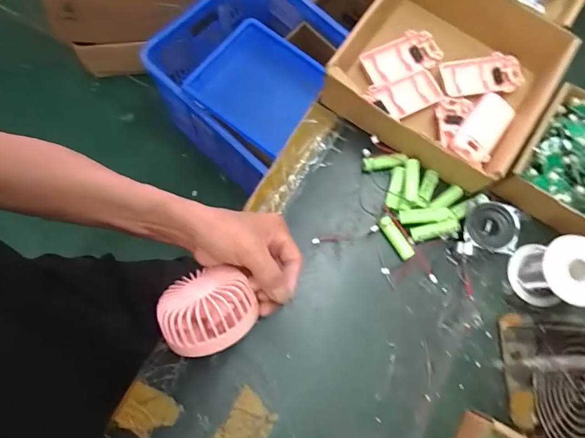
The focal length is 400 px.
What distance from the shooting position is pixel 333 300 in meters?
0.425

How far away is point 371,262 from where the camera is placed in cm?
42.9

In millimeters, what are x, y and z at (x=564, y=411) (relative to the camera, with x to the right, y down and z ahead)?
(245, 173, 357)

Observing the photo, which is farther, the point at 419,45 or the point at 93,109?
the point at 93,109

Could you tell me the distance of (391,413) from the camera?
1.297ft

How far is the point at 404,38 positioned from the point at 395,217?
0.222m

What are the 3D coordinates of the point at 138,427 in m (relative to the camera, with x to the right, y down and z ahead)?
(-0.148, 0.201, 0.383)

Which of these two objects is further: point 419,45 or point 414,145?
point 419,45

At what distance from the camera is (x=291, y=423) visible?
394 mm

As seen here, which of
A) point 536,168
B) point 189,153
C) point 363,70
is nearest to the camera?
point 536,168

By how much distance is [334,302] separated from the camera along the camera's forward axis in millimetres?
425

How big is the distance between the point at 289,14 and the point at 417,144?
0.744 meters

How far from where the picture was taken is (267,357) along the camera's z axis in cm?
40.2

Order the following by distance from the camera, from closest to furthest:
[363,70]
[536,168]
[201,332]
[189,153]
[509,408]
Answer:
[201,332]
[509,408]
[536,168]
[363,70]
[189,153]

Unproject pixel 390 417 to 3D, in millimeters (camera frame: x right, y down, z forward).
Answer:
(97, 197, 394)

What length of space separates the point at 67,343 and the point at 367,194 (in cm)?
37.6

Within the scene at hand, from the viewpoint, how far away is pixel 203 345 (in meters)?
0.333

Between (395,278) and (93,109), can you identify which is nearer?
(395,278)

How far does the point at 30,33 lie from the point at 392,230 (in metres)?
1.308

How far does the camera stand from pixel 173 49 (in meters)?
0.947

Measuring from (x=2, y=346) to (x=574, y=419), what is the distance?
0.559 metres

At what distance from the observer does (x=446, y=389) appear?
15.78 inches
